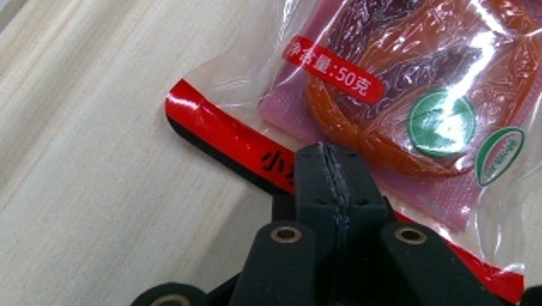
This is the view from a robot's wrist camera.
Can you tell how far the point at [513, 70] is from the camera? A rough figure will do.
approximately 4 in

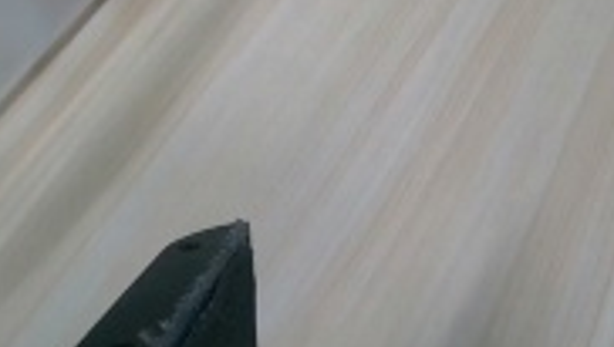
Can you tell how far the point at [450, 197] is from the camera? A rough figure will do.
approximately 7 in

